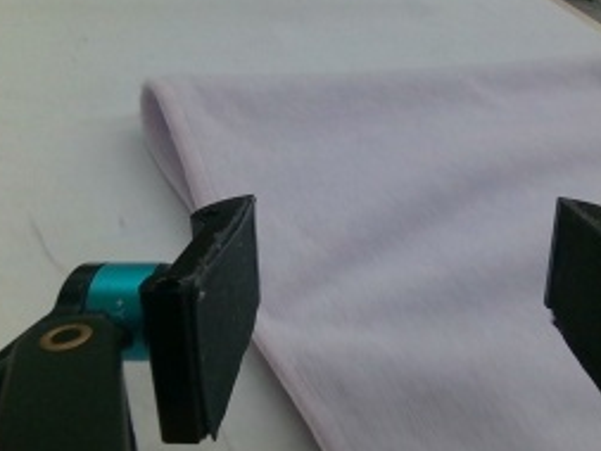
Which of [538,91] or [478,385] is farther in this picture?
[538,91]

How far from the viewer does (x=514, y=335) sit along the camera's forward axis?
0.169 metres

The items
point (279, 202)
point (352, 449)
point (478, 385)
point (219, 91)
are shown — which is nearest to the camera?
point (352, 449)

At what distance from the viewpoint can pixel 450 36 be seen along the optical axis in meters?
0.338

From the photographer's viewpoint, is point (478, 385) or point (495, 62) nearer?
point (478, 385)

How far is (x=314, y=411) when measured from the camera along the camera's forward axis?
0.137 metres

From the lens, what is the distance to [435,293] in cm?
17.5

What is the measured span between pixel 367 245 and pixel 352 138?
63mm

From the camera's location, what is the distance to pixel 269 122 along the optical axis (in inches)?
8.74

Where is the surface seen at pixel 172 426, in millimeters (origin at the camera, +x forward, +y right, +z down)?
(72, -17, 27)

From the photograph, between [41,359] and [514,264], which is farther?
[514,264]

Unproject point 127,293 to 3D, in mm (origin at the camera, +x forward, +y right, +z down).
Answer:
(77, -24, 10)

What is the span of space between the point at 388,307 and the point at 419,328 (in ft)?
0.039

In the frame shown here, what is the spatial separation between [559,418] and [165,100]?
0.168m

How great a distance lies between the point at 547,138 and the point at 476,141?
0.169 feet

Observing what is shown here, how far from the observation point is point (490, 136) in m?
0.258

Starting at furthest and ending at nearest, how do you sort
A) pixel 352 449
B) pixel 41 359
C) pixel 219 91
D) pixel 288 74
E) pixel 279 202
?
pixel 288 74 > pixel 219 91 > pixel 279 202 > pixel 352 449 > pixel 41 359

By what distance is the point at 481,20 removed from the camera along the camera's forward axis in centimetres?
37.7

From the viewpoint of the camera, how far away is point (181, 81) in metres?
0.200

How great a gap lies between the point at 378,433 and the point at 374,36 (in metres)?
0.243

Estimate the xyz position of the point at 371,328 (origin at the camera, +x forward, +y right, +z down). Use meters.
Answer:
(0.159, 0.022, 0.032)

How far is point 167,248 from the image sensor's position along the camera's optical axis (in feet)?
0.540

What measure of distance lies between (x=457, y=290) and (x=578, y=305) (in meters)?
0.091
